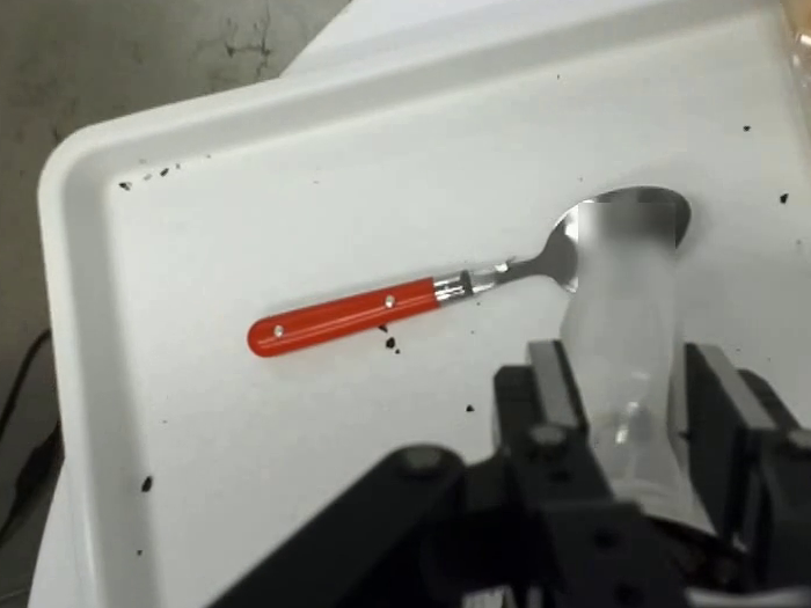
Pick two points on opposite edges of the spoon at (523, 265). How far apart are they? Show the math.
Actual size ~ 18.1 cm
Opposite edges: (287, 352), (690, 205)
Size in the image = sqrt((690 - 287)**2 + (352 - 205)**2) = 429 px
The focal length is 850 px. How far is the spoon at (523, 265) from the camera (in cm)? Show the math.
Distance = focal length * actual size / size in the image = 850 * 18.1 / 429 = 35.9 cm
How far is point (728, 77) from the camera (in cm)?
36.2
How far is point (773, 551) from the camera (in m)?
0.12
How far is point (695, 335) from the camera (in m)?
0.35
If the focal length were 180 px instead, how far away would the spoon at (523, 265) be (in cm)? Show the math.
Distance = focal length * actual size / size in the image = 180 * 18.1 / 429 = 7.6 cm
